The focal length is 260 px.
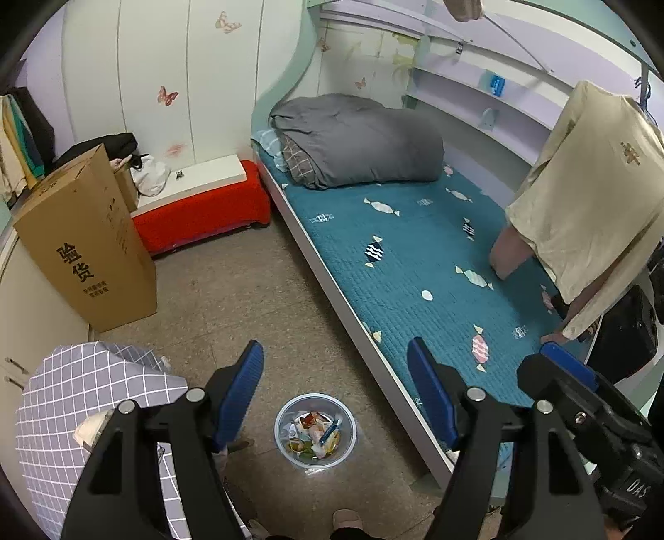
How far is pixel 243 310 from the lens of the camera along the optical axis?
118.3cm

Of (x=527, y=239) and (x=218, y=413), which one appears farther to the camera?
(x=527, y=239)

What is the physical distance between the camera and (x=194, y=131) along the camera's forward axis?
1.151 m

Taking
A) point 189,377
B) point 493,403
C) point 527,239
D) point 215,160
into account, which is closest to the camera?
point 493,403

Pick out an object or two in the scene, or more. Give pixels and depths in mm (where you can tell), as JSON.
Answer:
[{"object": "small clear trash bin", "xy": [316, 432]}, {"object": "grey folded duvet", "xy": [357, 141], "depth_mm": 1033}, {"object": "tall cardboard box", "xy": [87, 241]}, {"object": "grey checked cloth", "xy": [83, 399]}, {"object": "teal quilt", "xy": [415, 258], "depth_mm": 922}, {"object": "beige shirt", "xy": [598, 187]}]

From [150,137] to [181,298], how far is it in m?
0.955

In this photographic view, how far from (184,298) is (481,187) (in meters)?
1.896

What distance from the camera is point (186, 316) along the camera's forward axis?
1116 mm

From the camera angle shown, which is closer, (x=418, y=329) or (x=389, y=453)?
(x=418, y=329)

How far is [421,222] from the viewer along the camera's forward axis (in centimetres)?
107.5

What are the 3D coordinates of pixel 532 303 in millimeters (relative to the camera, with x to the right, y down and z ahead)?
(841, 107, 844)

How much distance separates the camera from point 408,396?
62.2 centimetres

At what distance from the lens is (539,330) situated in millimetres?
760

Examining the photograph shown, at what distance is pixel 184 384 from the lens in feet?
1.069

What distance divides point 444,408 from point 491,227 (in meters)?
1.361

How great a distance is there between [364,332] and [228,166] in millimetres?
1203

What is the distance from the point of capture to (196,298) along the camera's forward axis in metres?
1.189

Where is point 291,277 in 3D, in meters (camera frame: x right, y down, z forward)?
(-0.227, -0.001, 1.338)
